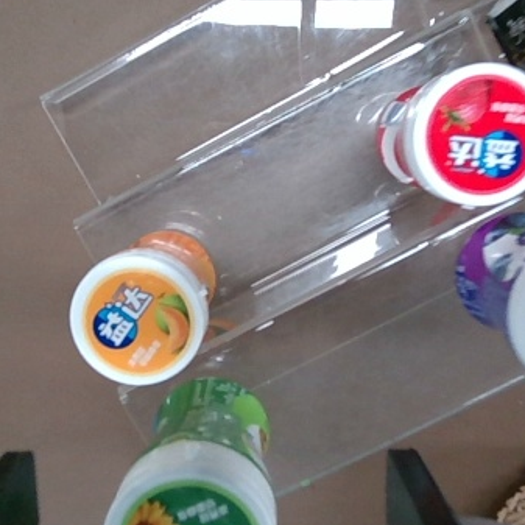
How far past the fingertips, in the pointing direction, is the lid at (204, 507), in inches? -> 1.1 in
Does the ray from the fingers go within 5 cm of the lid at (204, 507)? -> yes
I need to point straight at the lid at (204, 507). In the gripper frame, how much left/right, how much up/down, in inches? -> 0.2 in to the left; 1.2 in down
